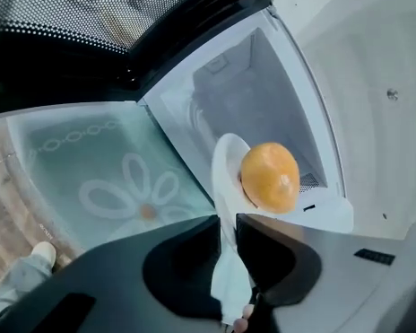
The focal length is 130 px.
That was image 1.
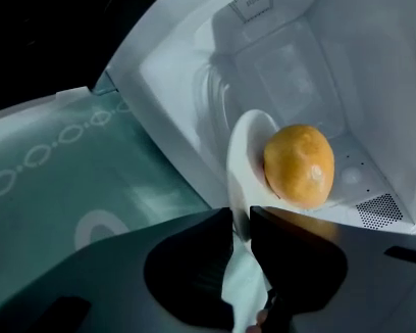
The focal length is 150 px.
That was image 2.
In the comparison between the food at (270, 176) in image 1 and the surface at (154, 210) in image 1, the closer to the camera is the food at (270, 176) in image 1.
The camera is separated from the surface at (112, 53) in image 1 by 3.8 inches.
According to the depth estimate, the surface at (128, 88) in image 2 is 3.9 inches from the camera.
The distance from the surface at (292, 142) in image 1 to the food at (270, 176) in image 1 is 13.2 inches.
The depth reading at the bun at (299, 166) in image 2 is 4.4 inches.
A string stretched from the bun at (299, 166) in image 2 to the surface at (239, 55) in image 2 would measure 10.0 inches.
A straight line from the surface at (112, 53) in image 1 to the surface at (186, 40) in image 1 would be 3.3 inches long.
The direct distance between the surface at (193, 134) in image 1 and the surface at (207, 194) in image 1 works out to 5.0 inches.
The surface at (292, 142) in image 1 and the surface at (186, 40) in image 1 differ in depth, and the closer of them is the surface at (186, 40) in image 1.
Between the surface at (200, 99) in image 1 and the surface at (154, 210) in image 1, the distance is 10.5 inches.
